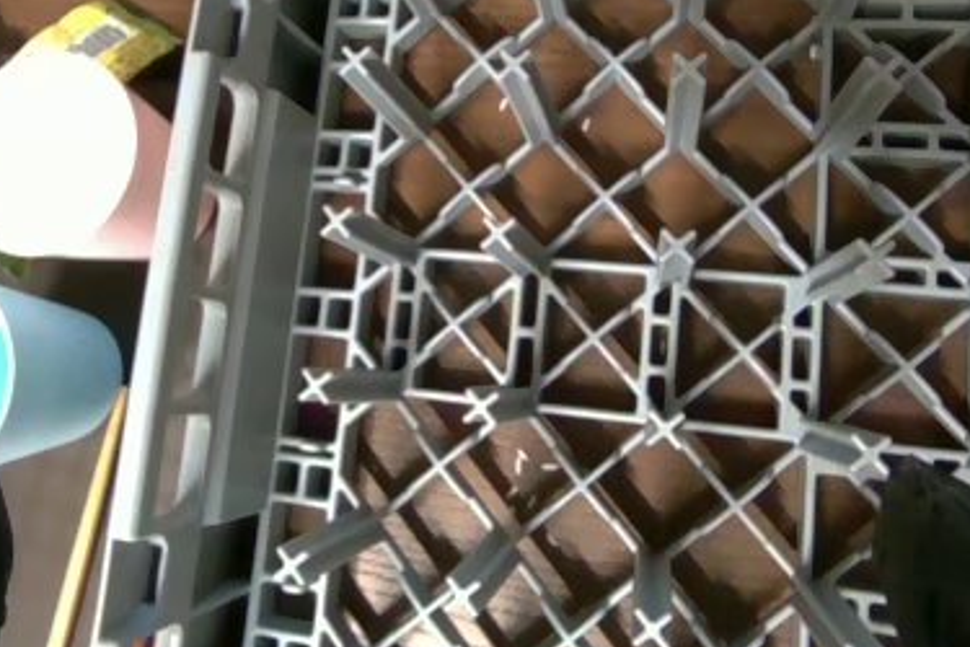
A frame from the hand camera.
Give the distance from the end effector fingertips to the pale pink cup. (in millimeters) Answer in JSON.
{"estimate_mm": 259}
